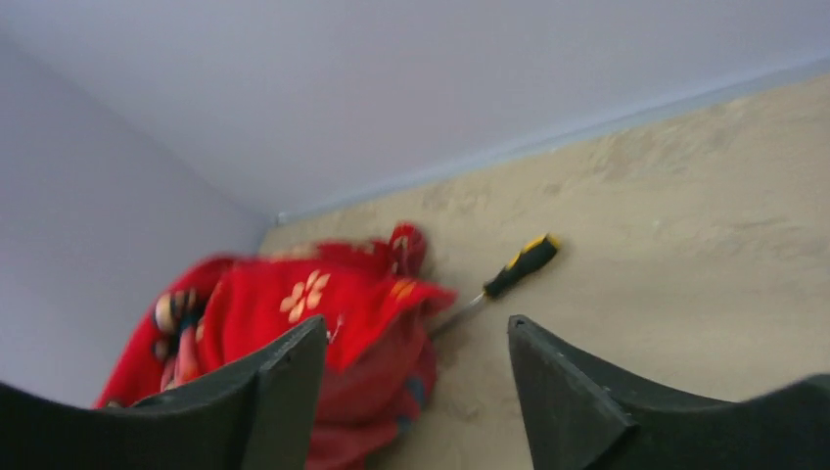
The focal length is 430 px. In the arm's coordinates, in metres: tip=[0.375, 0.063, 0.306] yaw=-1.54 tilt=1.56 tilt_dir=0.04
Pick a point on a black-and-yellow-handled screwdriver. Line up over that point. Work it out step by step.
Black-and-yellow-handled screwdriver: at (519, 265)
Spot straight below the gripper: below the image
Offset right in the image ~ -0.058 m
Offset up in the image ~ 0.225 m
Image right, in the arm's axes = (cos(yaw), sin(yaw)) = (cos(-1.54), sin(-1.54)) = (0.031, -1.000)
Image up, in the arm's axes = (-sin(yaw), cos(yaw)) = (1.000, 0.031)
Move = offset right * image right + offset up * image up = -0.058 * (0.031, -1.000) + 0.225 * (1.000, 0.031) = (0.223, 0.065) m
New position = tip + move = (0.375, 0.063) + (0.223, 0.065) = (0.598, 0.128) m
Length of the move = sqrt(0.223**2 + 0.065**2) = 0.232 m
Already lined up (within 0.02 m)? 0.232 >= 0.02, so no
